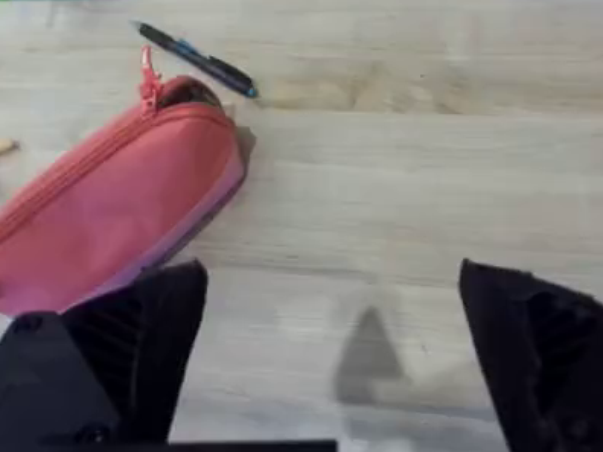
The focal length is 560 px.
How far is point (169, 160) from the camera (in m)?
0.39
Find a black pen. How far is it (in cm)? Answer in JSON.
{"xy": [209, 64], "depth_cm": 47.9}
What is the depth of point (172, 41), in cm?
49.2
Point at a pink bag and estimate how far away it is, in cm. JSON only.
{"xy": [111, 210], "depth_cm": 38.7}
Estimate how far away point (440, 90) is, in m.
0.44
